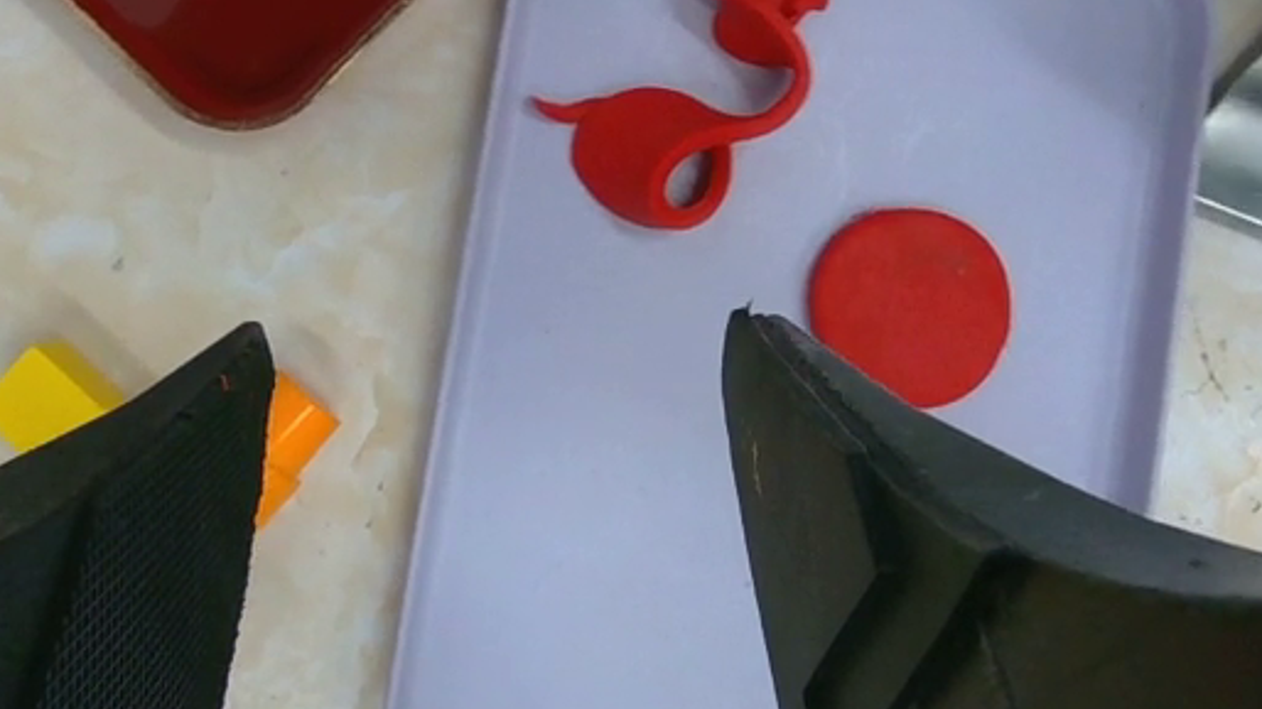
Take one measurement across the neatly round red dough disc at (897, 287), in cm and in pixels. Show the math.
True span: about 6.4 cm
Edge pixels: (828, 243), (1000, 353)
Apparent span = sqrt((1000 - 828)^2 + (353 - 243)^2) = 204 px
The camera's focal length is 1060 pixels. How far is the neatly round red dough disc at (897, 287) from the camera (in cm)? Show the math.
Distance from the camera = focal length * true span / apparent span = 1060 * 6.4 / 204 = 33.3 cm
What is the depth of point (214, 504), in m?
0.113
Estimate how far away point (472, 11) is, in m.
0.330
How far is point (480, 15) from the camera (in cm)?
33.1
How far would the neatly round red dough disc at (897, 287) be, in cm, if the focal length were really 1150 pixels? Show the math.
Distance from the camera = focal length * true span / apparent span = 1150 * 6.4 / 204 = 36.1 cm
